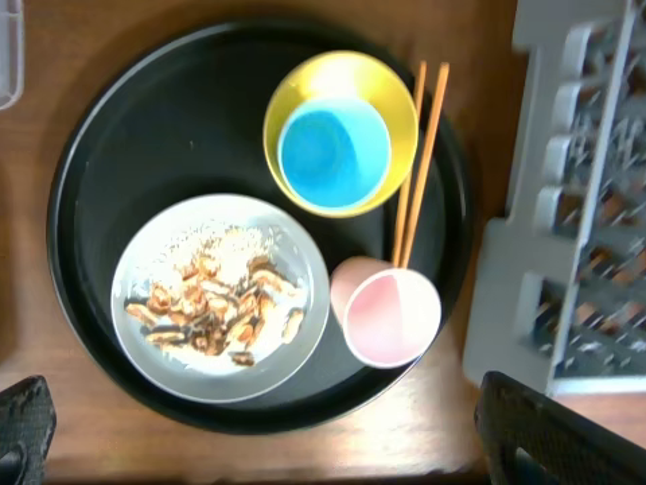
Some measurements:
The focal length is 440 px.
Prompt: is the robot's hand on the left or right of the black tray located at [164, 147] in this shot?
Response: Right

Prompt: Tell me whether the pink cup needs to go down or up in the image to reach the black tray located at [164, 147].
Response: Up

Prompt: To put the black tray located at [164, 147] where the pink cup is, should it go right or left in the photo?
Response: Right

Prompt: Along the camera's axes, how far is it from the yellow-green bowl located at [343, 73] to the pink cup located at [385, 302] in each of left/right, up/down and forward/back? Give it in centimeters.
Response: Right by 4.0 cm; down by 17.6 cm; forward by 3.6 cm

